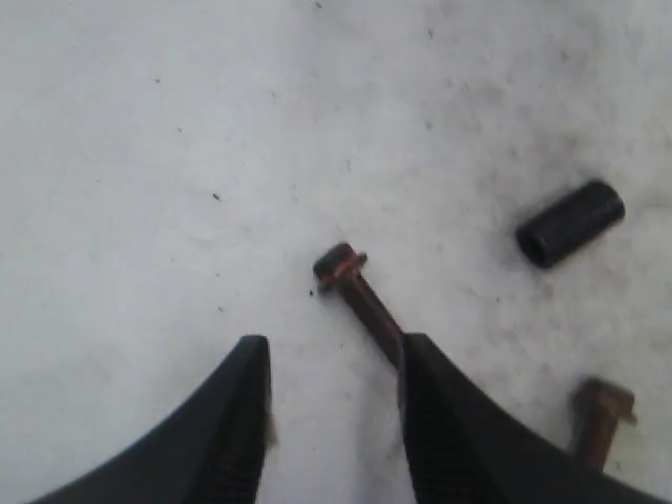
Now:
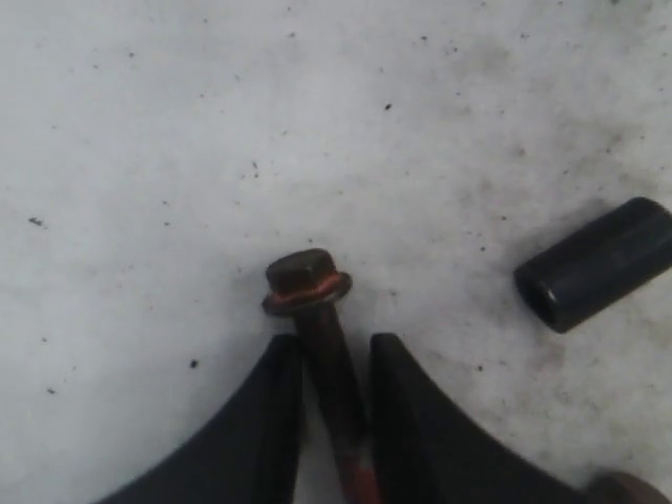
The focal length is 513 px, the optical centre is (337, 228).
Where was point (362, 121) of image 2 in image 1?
[412, 133]
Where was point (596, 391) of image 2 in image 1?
[577, 318]
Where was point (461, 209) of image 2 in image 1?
[479, 191]
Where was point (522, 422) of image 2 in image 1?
[528, 341]
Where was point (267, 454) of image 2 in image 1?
on the gripper
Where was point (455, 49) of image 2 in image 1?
[469, 89]
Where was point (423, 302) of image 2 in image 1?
[457, 255]
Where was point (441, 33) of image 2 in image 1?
[460, 79]
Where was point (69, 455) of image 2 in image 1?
hidden
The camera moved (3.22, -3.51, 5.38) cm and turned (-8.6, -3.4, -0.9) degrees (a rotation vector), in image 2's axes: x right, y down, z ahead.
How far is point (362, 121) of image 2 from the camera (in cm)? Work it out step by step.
Same point in image 1: (412, 133)
Lens distortion: small
Without the rotation = (412, 133) rotated by (8.6, 3.4, 0.9) degrees = (449, 50)
Disparity in x = 449 − 362 = 87 px
Pixels from centre = 449 − 337 = 112 px
Depth = (focal length × move right − pixels from centre × move ahead) ÷ disparity = (513 × 3.22 − 112 × 5.38) ÷ 87 = (1651.86 − 602.56) ÷ 87 = 1049.3 ÷ 87 = 12.1 cm
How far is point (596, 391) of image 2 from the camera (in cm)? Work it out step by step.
Same point in image 1: (577, 318)
Lens distortion: small
Without the rotation = (577, 318) rotated by (8.6, 3.4, 0.9) degrees = (610, 246)
Disparity in y = 246 − 391 = -145 px
Pixels from centre = 246 − 228 = 18 px
Depth = (focal length × move down − pixels from centre × move ahead) ÷ disparity = (513 × (-3.51) − 18 × 5.38) ÷ (-145) = (-1800.63 − 96.84) ÷ (-145) = -1897.47 ÷ (-145) = 13.1 cm
